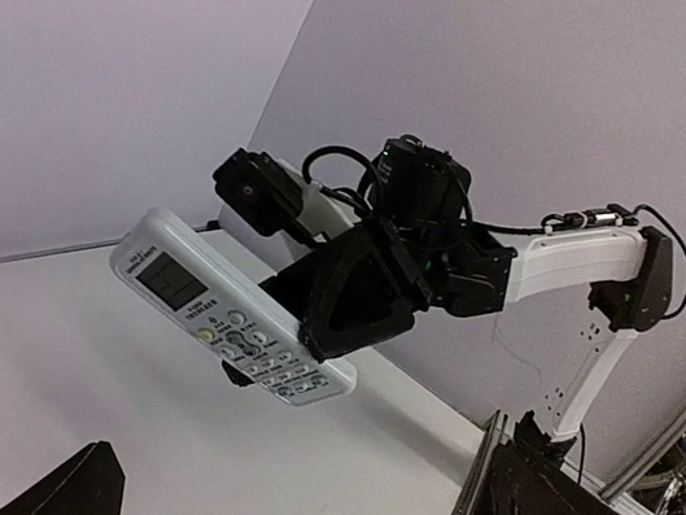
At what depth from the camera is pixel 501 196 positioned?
733 mm

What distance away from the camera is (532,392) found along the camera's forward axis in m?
0.76

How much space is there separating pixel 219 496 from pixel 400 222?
0.35 meters

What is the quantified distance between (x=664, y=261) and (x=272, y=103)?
77.7 cm

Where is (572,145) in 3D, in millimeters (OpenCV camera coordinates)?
(389, -184, 662)

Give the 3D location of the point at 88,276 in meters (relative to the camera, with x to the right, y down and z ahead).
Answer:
(-0.396, 0.032, 0.611)

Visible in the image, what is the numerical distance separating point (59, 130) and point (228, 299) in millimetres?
543

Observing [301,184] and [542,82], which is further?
[542,82]

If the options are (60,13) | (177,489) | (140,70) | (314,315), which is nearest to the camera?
(314,315)

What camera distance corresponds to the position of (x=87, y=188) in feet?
2.10

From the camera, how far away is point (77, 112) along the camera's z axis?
1.778ft

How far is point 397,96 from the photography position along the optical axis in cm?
77.7

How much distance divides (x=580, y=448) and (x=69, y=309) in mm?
899

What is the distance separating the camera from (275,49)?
820 millimetres

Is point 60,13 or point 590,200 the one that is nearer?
point 60,13

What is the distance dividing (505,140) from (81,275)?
733mm

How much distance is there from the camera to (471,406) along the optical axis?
80.6 cm

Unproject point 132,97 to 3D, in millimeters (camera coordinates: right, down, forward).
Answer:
(-331, -254, 615)

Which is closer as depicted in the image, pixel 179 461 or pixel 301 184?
pixel 301 184

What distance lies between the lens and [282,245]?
93.1cm

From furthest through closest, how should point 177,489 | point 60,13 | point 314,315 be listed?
point 60,13 > point 177,489 > point 314,315

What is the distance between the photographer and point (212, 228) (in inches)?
38.82

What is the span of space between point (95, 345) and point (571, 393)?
62.1 centimetres
